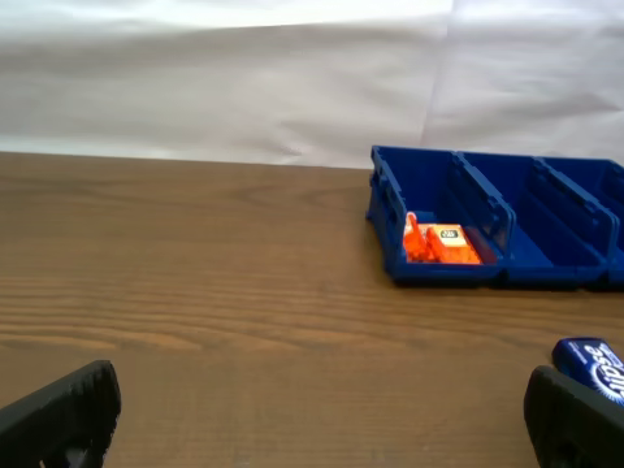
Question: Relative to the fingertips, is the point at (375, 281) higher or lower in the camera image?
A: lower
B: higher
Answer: B

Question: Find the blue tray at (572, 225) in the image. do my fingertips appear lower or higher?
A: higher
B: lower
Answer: B

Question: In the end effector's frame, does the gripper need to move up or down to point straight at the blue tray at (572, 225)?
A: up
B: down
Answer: B

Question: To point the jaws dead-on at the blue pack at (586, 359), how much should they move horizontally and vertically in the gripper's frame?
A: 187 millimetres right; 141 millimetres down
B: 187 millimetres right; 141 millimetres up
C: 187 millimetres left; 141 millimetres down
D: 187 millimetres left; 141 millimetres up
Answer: A

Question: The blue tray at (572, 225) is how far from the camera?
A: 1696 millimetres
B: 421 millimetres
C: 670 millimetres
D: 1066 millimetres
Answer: B

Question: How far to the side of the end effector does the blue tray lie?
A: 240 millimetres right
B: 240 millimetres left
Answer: A

